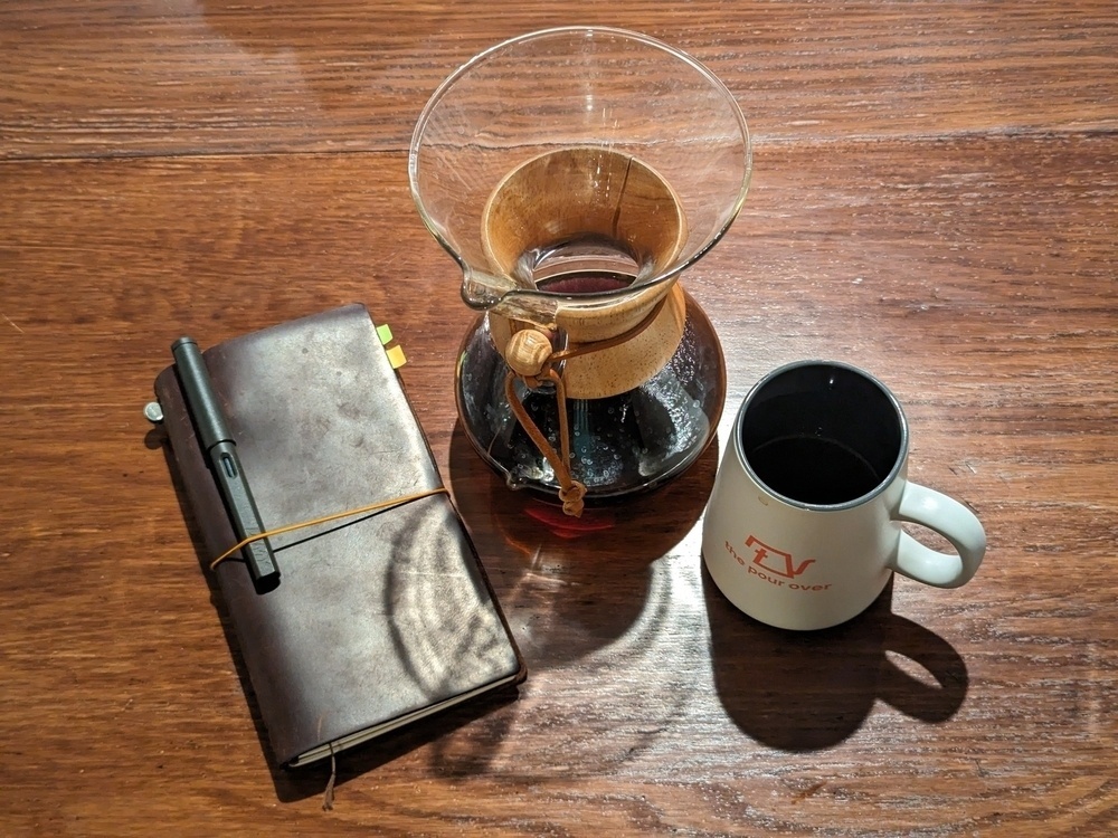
Jaw opening for the white ceramic mug at (825, 502)?
a. 0.053 m
b. 0.176 m
c. 0.320 m
d. 0.097 m
d. 0.097 m
In actual size, not how it looks in the picture, is the brown leather cover at (350, 573) or the black pen at (223, 458) bigger?
a. the brown leather cover
b. the black pen
a. the brown leather cover
Range to the black pen at (223, 458)?
a. 0.773 m
b. 1.523 m
c. 1.085 m
d. 2.137 m
a. 0.773 m
